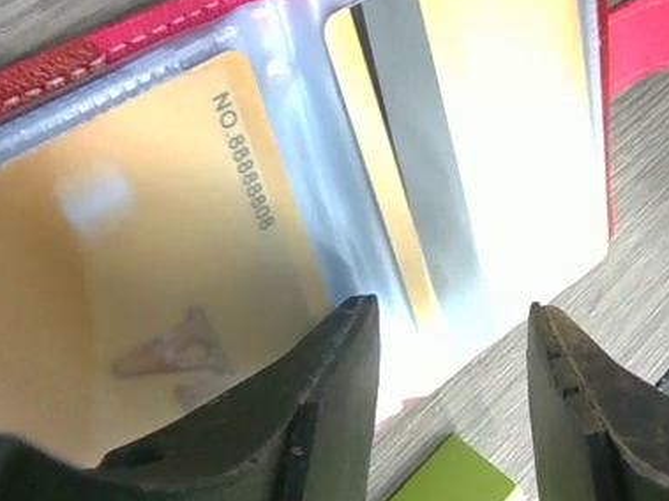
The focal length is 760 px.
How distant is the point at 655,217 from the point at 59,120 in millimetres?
174

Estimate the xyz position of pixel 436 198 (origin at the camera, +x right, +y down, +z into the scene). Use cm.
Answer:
(2.1, -1.0, 14.9)

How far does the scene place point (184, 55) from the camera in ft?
0.368

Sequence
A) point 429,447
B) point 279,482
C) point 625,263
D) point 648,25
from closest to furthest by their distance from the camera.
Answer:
point 279,482
point 648,25
point 429,447
point 625,263

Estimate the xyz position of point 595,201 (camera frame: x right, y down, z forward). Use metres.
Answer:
(0.064, -0.012, 0.179)

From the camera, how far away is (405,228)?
150 millimetres

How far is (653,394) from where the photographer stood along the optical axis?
93 mm

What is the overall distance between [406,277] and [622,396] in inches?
2.71

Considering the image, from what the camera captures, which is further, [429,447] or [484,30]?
[429,447]

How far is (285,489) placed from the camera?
0.084 m

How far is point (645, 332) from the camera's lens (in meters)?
0.245

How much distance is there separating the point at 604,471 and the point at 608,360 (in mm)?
33

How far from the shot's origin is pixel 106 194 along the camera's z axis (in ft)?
0.375

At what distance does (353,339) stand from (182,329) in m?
0.028

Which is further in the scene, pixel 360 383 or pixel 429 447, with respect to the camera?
pixel 429 447

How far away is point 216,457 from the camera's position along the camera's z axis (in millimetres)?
78

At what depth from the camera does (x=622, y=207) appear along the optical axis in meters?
0.206

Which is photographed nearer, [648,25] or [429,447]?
[648,25]

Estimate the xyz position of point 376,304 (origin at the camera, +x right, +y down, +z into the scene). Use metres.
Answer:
(0.009, 0.011, 0.152)

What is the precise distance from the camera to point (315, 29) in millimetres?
121

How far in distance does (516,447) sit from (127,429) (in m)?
0.130

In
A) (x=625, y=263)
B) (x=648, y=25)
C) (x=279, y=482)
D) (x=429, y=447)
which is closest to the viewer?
(x=279, y=482)

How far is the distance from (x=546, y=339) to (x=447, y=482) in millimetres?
80
